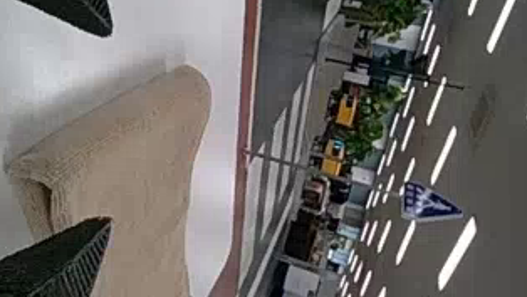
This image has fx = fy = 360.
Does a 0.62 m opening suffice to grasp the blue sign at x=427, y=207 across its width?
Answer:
yep
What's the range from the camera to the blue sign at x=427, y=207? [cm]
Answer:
Its depth is about 310.3 cm.
